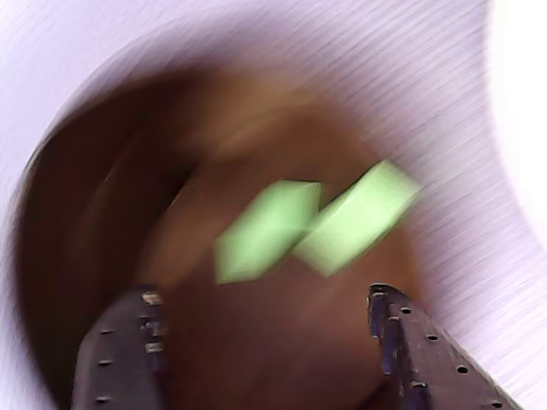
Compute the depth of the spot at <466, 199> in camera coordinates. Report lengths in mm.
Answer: 229
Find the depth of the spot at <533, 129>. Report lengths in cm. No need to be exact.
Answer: 22
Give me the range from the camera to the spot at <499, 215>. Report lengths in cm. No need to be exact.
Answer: 23
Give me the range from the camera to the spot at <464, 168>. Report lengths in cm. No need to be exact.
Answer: 23
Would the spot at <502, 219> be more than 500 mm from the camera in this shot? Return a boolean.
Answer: false
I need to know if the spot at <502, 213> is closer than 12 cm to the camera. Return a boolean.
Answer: false
